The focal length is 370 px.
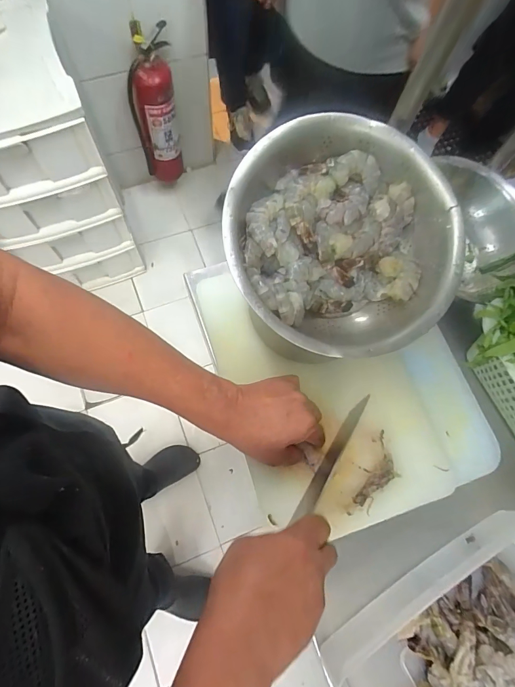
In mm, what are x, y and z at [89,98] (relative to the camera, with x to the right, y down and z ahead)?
(-589, -858, 1308)

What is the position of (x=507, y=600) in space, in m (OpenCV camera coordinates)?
(0.311, 0.320, 0.466)

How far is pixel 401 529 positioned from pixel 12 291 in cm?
57.0

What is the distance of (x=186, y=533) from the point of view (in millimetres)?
1215

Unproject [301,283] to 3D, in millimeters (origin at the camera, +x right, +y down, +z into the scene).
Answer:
(50, -69, 432)

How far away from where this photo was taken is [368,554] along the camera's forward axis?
53.3 cm

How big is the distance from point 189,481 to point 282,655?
1081mm

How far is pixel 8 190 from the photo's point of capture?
0.970 m

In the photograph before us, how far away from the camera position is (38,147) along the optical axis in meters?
0.895

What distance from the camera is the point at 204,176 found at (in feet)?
5.620

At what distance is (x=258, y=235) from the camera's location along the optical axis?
0.410 meters

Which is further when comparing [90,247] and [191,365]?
[90,247]

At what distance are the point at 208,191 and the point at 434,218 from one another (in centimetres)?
141.3

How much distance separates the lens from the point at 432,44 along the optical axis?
351 mm

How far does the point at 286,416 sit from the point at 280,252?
186 mm

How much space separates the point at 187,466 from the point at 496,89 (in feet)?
5.817

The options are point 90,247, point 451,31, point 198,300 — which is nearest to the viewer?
point 451,31

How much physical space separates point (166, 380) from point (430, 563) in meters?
0.397

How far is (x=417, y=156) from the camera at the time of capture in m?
0.417

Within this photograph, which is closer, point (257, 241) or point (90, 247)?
point (257, 241)

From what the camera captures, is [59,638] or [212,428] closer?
[59,638]

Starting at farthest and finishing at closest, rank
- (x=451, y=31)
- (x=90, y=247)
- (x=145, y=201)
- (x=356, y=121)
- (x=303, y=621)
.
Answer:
(x=145, y=201) → (x=90, y=247) → (x=356, y=121) → (x=451, y=31) → (x=303, y=621)

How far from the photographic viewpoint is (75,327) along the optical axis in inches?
12.28
